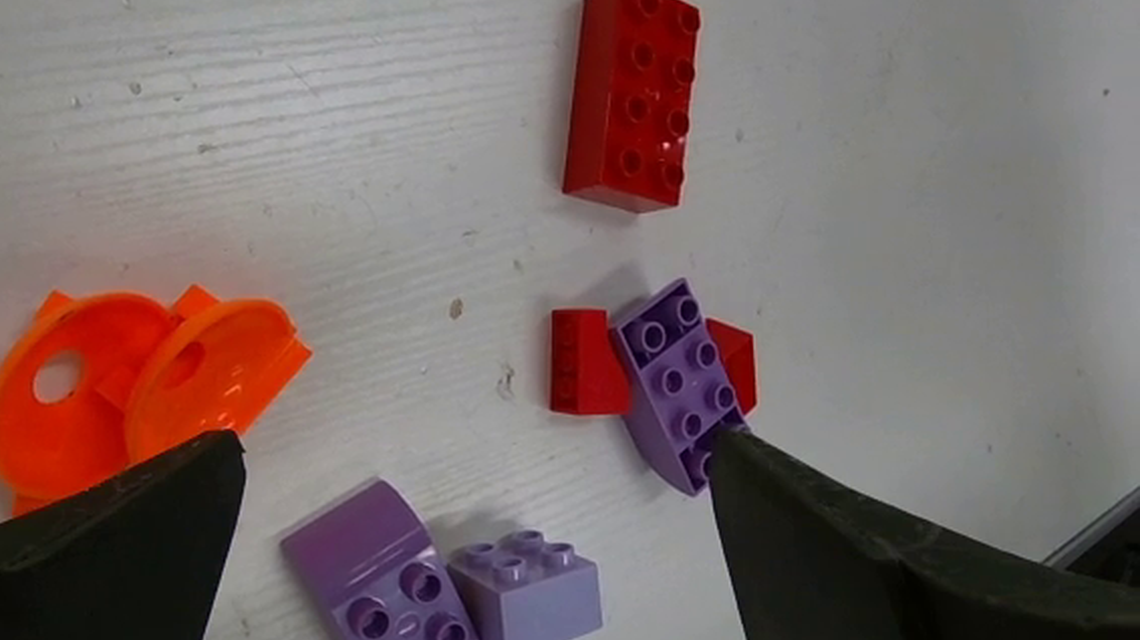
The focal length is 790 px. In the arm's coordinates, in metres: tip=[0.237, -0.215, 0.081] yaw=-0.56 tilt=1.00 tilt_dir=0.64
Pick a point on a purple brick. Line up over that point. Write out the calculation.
Purple brick: pixel (367, 562)
Spot straight below the gripper: (347, 424)
Offset right in the picture ≈ 0.000 m
Offset up in the picture ≈ -0.034 m
Picture right, in the arm's axes = (cos(yaw), sin(yaw)) = (cos(-0.56), sin(-0.56)) = (0.847, -0.531)
Picture up, in the arm's axes = (-sin(yaw), cos(yaw)) = (0.531, 0.847)
Move = offset right · picture right + offset up · picture up = 0.000 · (0.847, -0.531) + (-0.034) · (0.531, 0.847) = (-0.018, -0.029) m
Goal = tip + move = (0.237, -0.215) + (-0.018, -0.029) = (0.219, -0.244) m
Distance to move = √((-0.018)² + (-0.029)²) = 0.034 m
Lined up already (within 0.02 m)? 0.034 ≥ 0.02, so no
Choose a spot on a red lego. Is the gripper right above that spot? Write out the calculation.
Red lego: pixel (637, 73)
Spot straight below the gripper: (347, 424)
Offset right in the picture ≈ 0.081 m
Offset up in the picture ≈ 0.101 m
Picture right, in the arm's axes = (cos(yaw), sin(yaw)) = (cos(-0.56), sin(-0.56)) = (0.847, -0.531)
Picture up, in the arm's axes = (-sin(yaw), cos(yaw)) = (0.531, 0.847)
Move = offset right · picture right + offset up · picture up = 0.081 · (0.847, -0.531) + 0.101 · (0.531, 0.847) = (0.122, 0.043) m
Goal = tip + move = (0.237, -0.215) + (0.122, 0.043) = (0.359, -0.172) m
Distance to move = √(0.122² + 0.043²) = 0.129 m
Lined up (within 0.02 m)? 0.129 ≥ 0.02, so no
